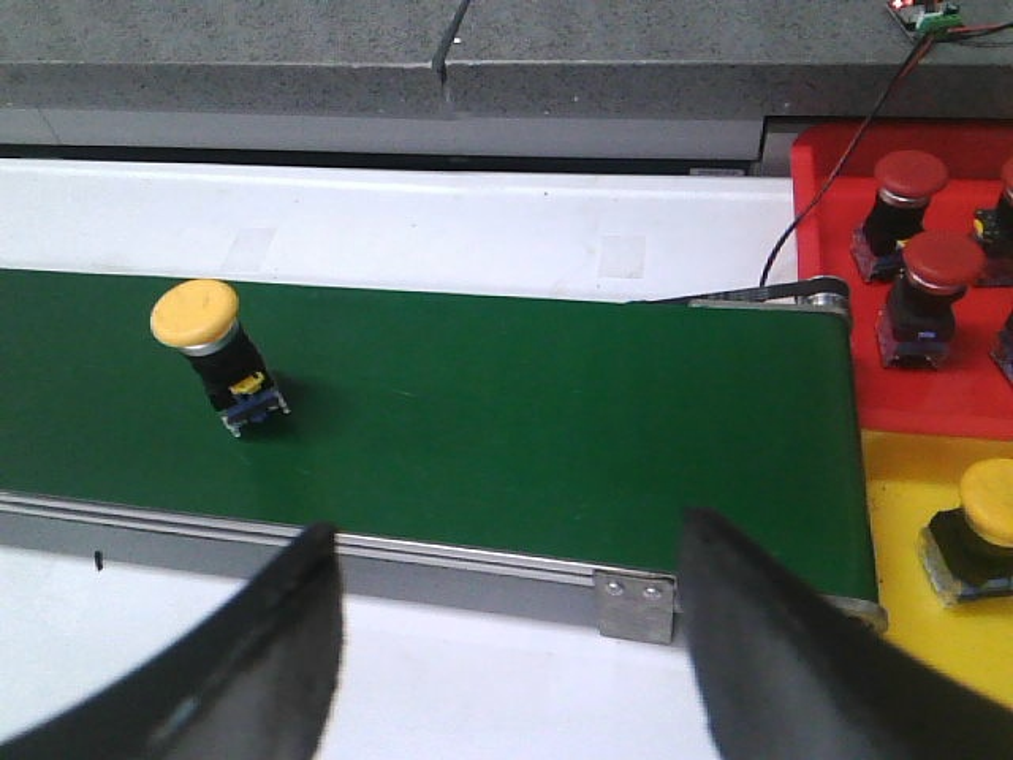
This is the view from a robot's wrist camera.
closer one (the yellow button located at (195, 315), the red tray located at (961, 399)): yellow button
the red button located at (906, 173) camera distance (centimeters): 44
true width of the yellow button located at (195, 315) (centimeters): 4
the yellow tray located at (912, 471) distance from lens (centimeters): 40
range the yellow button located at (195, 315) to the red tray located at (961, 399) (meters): 0.39
